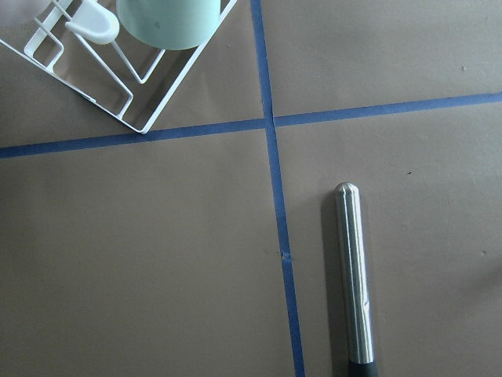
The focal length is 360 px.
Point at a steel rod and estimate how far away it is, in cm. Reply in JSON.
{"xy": [353, 275], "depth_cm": 34.8}
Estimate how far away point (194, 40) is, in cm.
25.8
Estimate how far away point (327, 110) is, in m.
0.361
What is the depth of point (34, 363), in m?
0.345
